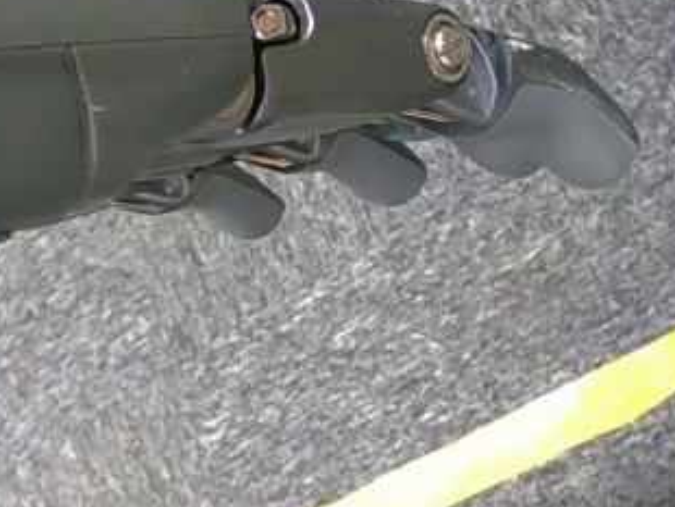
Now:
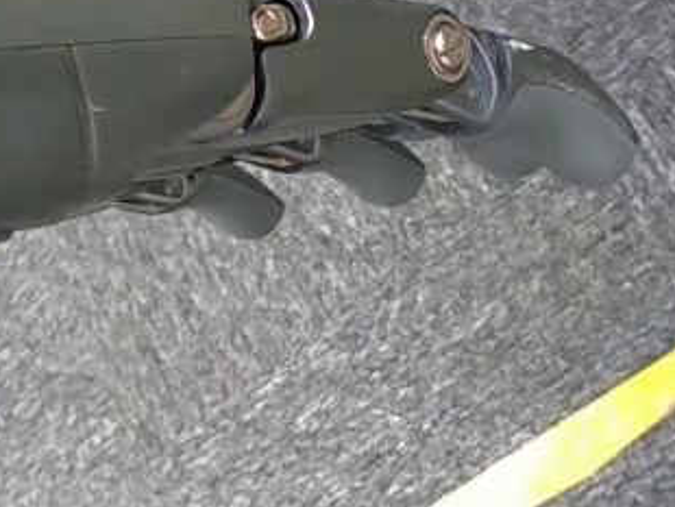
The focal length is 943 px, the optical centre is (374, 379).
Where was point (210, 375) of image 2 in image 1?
[249, 282]
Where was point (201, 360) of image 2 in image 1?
[241, 266]
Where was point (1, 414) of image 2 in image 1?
[35, 302]
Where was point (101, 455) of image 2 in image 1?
[133, 354]
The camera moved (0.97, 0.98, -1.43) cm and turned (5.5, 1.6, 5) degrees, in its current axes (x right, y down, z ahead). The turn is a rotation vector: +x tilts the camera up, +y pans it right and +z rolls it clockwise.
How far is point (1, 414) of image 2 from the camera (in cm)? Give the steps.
In image 1: (35, 302)
Lens distortion: small
Without the rotation = (35, 302) rotated by (-5.5, -1.6, -5) degrees = (4, 423)
Disparity in y = 423 - 414 = 9 px, too small to triangulate
Estimated depth ≈ 99.4 cm
